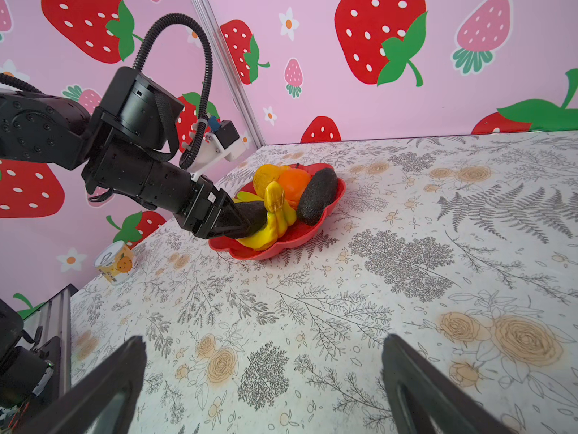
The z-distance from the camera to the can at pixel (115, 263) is 20 in.
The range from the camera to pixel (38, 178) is 21 in.
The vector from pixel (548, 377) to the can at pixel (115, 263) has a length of 25 in.
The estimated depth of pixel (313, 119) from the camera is 28 in.
